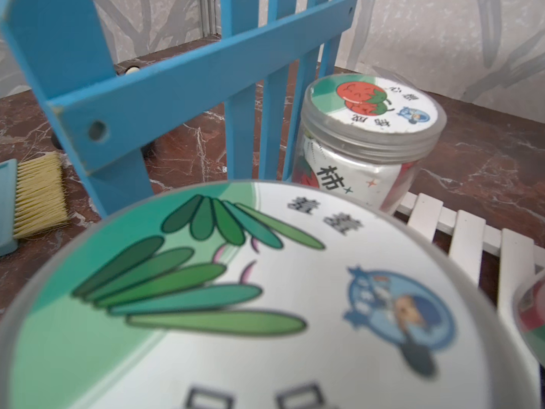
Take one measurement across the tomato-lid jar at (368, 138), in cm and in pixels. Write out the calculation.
Actual span ~ 7.2 cm
Endpoints: (301, 116), (423, 157)
Span in the image = sqrt((423 - 301)**2 + (157 - 116)**2) = 129 px
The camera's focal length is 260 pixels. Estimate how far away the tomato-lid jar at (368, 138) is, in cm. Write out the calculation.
Distance from the camera = focal length * actual span / span in the image = 260 * 7.2 / 129 = 14.5 cm
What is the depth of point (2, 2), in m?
0.054
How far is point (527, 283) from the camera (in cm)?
16.6
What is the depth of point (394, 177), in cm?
15.1
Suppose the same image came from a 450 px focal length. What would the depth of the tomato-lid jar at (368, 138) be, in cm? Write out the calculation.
Distance from the camera = focal length * actual span / span in the image = 450 * 7.2 / 129 = 25.1 cm
